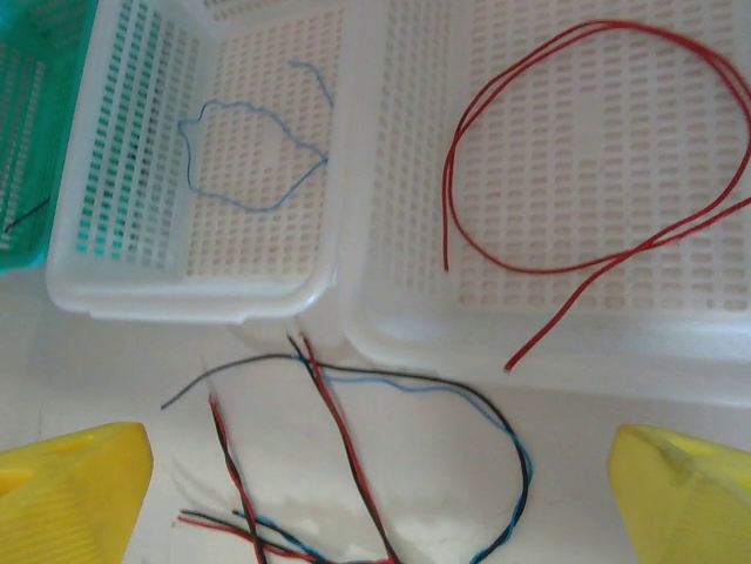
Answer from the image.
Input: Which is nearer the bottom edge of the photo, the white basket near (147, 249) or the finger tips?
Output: the finger tips
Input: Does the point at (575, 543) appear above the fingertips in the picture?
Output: no
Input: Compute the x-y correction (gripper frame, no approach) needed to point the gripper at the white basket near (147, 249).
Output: 21.5 cm to the left, 9.3 cm down
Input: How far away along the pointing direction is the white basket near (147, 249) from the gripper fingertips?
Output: about 32.5 cm
